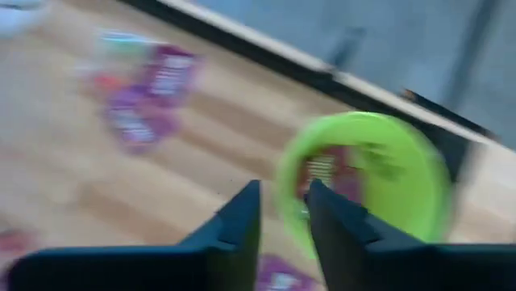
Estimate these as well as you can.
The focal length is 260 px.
1. In which horizontal direction must the bright lime green plastic bucket located at <404, 198> be translated to be centred in the frame?
Left
2. Taking the bright lime green plastic bucket located at <404, 198> as the fixed target, in which direction, right or left, must the magenta-purple candy packet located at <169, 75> travel within the frame?
Right
3. Relative to the magenta-purple candy packet, is the bright lime green plastic bucket located at <404, 198> up or down in the image?
Down
4. Looking at this image, is the magenta-purple candy packet too wide for a gripper whose fingers open to 0.2 m?
No
